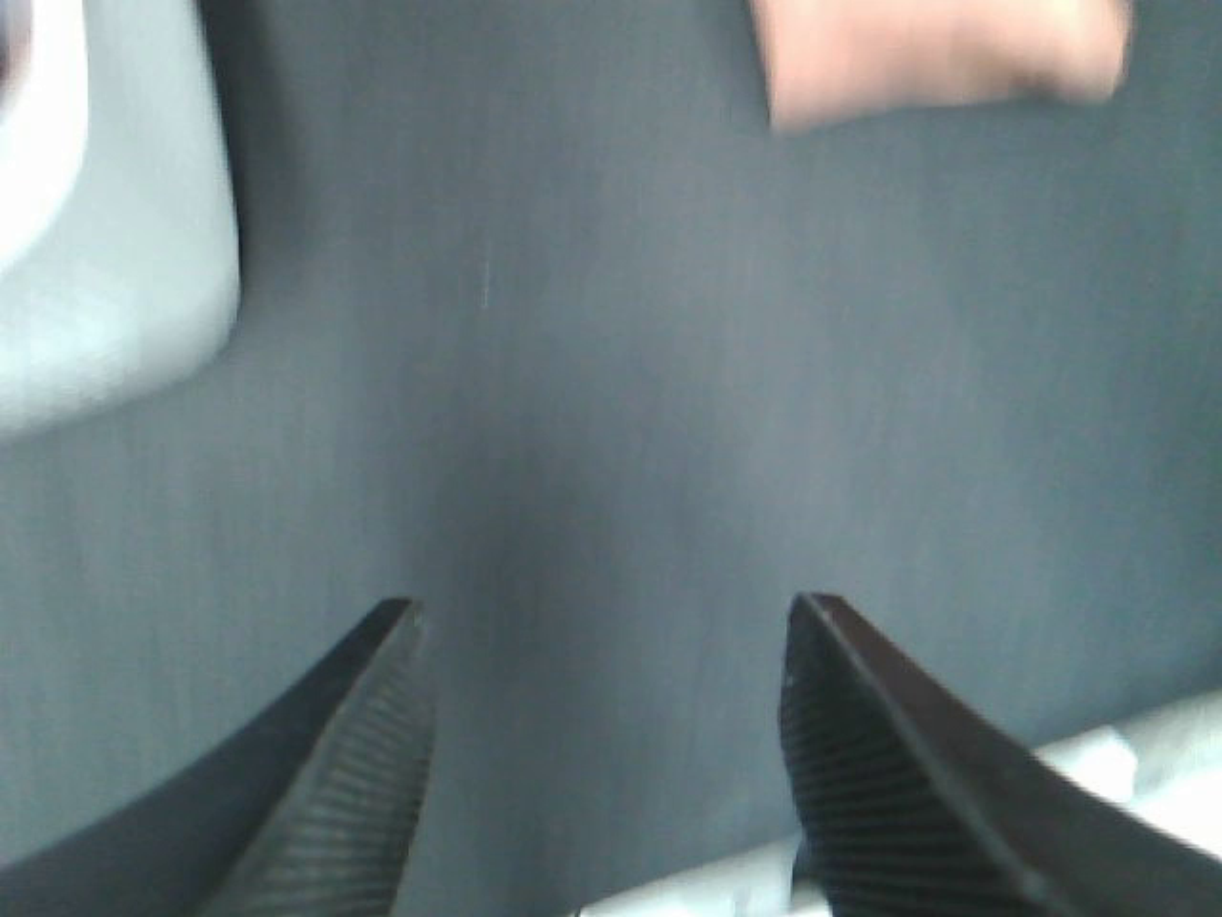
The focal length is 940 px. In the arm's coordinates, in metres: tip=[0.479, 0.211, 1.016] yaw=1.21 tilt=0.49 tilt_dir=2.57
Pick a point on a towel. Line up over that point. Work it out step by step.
Towel: at (942, 54)
Where the gripper would land: (516, 564)
Offset right in the picture ≈ 0.196 m
Offset up in the picture ≈ 0.244 m
Picture right, in the arm's axes = (cos(yaw), sin(yaw)) = (cos(1.21), sin(1.21)) = (0.353, 0.936)
Picture up, in the arm's axes = (-sin(yaw), cos(yaw)) = (-0.936, 0.353)
Move = offset right · picture right + offset up · picture up = 0.196 · (0.353, 0.936) + 0.244 · (-0.936, 0.353) = (-0.159, 0.270) m
Target = tip + move = (0.479, 0.211) + (-0.159, 0.270) = (0.320, 0.481) m
Distance to move = √((-0.159)² + 0.270²) = 0.313 m
Lined up to begin with (within 0.02 m)? 0.313 ≥ 0.02, so no
